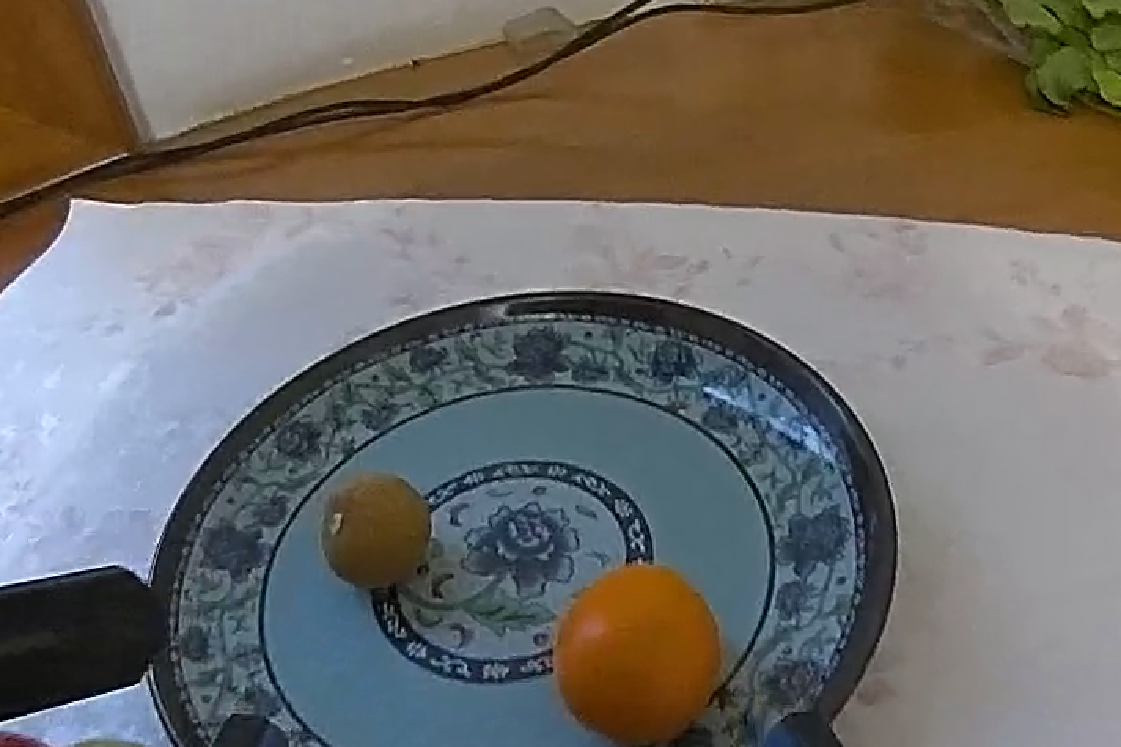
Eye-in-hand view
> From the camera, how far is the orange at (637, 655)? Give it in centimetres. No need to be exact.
It's roughly 18 cm from the lens.
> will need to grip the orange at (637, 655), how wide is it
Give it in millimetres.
Best guess: 34 mm.
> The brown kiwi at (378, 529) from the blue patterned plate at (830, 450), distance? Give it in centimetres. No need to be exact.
Close to 11 cm.
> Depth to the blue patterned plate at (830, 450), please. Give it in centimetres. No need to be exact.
The depth is 23 cm.
